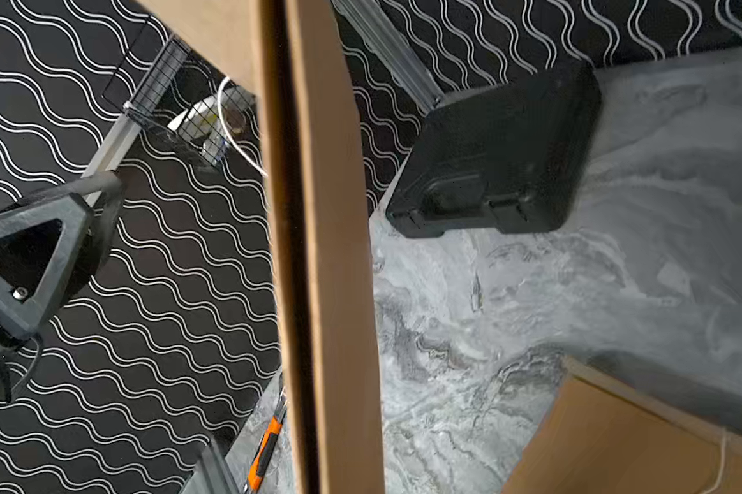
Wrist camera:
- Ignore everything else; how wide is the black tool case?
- 23 centimeters.
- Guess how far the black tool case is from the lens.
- 51 centimeters.
